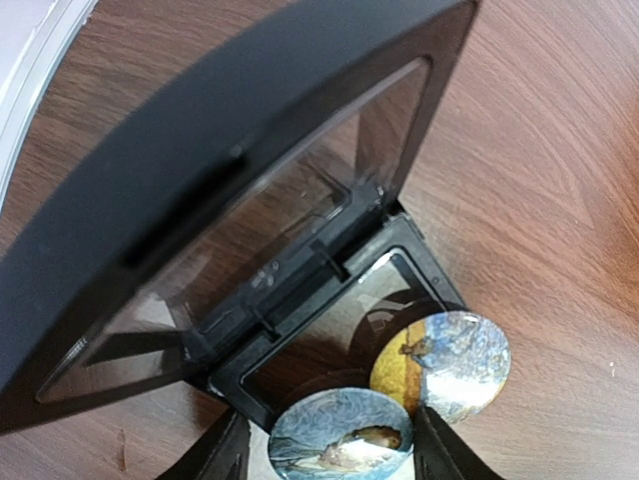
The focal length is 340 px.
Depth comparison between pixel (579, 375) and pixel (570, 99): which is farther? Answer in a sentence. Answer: In terms of distance to the camera, between pixel (579, 375) and pixel (570, 99) the larger belongs to pixel (579, 375).
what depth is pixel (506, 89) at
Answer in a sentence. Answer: Pixel (506, 89) has a depth from the camera of 9.8 cm.
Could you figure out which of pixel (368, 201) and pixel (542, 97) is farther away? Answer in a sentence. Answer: Comparing how far pixel (368, 201) and pixel (542, 97) are from the camera, the farther is pixel (542, 97).
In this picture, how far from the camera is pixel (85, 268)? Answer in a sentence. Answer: The camera's distance to pixel (85, 268) comes out to 2.0 cm.
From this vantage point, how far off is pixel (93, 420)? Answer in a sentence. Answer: Pixel (93, 420) lies at roughly 8.5 cm from the camera.
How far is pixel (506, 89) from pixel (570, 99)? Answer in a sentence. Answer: The actual distance between pixel (506, 89) and pixel (570, 99) is close to 3.8 cm.
